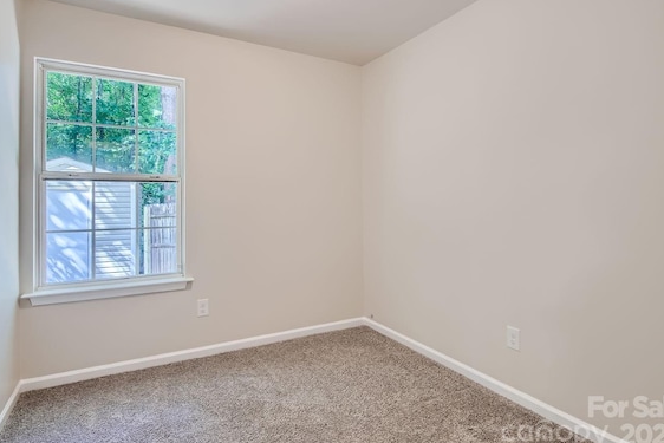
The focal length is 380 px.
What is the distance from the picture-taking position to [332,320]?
3427mm

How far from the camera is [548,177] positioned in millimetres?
2011

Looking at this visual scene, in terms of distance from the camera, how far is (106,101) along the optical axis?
2.58 metres

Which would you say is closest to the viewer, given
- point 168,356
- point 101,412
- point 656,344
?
point 656,344

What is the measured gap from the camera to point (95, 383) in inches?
95.9

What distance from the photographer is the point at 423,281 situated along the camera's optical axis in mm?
2884

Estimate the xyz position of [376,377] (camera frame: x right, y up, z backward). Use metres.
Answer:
(0.29, -1.02, -2.51)

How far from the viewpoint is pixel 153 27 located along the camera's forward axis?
2.62m

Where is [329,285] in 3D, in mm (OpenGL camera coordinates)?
(-26, -566, -3398)

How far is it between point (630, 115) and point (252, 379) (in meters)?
2.51

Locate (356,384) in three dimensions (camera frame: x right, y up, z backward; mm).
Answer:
(153, -1025, -2416)

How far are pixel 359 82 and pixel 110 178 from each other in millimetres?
2224

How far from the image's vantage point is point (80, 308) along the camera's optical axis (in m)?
2.47

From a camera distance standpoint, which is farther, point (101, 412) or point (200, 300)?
point (200, 300)

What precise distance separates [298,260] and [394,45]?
75.8 inches

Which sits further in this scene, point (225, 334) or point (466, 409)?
point (225, 334)

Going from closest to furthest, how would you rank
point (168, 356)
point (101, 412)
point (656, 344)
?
point (656, 344)
point (101, 412)
point (168, 356)

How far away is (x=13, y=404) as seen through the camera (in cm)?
215

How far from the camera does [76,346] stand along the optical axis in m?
2.46

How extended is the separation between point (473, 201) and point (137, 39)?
2.51 m

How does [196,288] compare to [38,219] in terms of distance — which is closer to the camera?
[38,219]

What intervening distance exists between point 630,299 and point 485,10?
1797 millimetres

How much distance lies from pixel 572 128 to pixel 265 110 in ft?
6.98
